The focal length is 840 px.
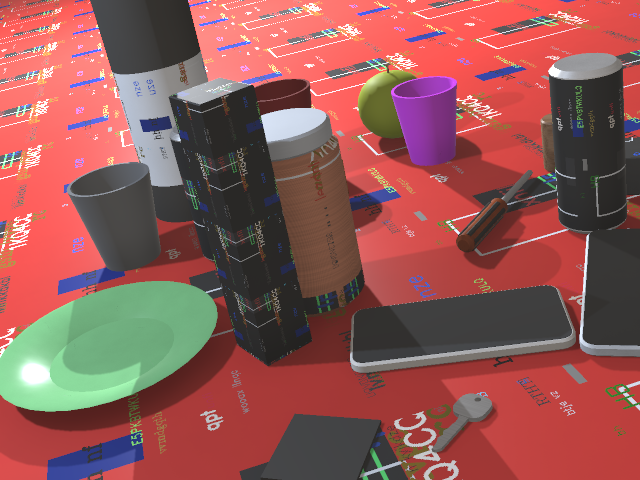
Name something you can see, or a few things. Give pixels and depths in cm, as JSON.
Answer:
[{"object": "can", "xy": [589, 141], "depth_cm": 63.1}, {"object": "cup", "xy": [428, 118], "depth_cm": 82.7}]

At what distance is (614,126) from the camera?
629 millimetres

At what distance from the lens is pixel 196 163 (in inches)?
21.47

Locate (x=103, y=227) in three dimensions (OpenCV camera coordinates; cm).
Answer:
(-19.1, -1.1, 74.5)

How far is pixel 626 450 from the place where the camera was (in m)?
0.455

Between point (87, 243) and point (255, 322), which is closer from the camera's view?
point (255, 322)

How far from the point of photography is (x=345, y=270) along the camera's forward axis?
0.626 meters

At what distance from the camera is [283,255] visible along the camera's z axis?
0.572 m

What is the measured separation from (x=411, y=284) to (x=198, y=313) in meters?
0.166

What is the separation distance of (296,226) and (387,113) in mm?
343

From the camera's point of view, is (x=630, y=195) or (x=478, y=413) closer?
(x=478, y=413)

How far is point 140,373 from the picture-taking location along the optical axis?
0.606 metres

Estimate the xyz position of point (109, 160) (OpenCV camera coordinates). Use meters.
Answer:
(-0.267, -0.101, 1.069)

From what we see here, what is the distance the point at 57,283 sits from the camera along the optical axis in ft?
2.544

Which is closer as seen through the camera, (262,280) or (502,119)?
(262,280)

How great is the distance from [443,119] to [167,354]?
14.75 inches

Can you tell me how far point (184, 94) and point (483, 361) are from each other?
258 mm

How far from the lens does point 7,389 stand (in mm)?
599
